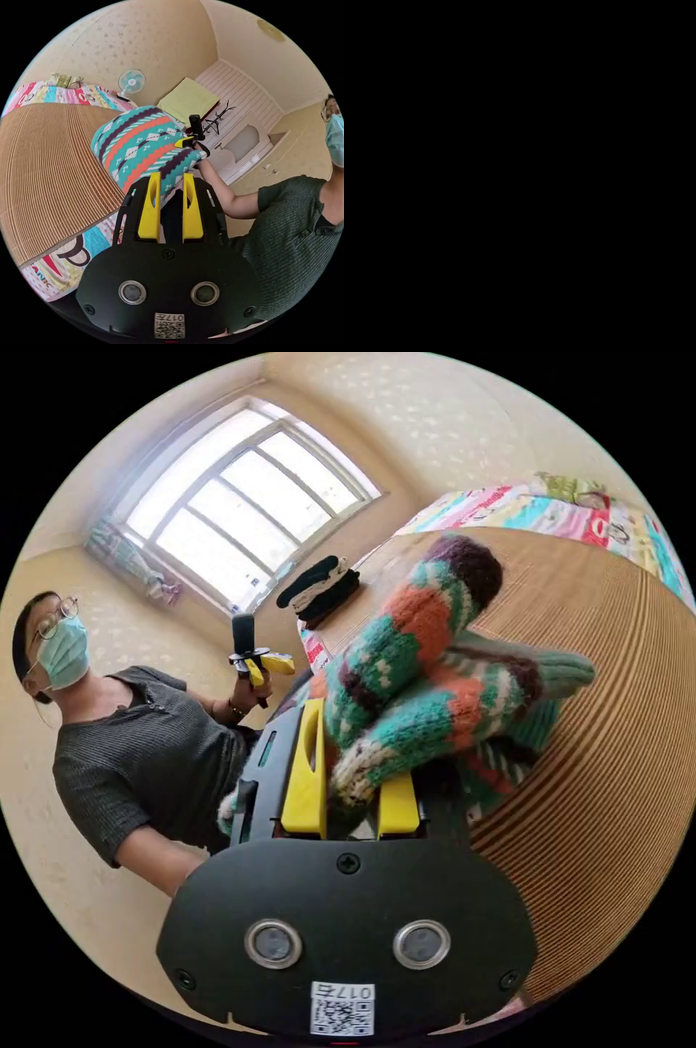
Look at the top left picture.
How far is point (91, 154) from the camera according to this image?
368mm

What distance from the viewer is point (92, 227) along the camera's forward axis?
221 millimetres
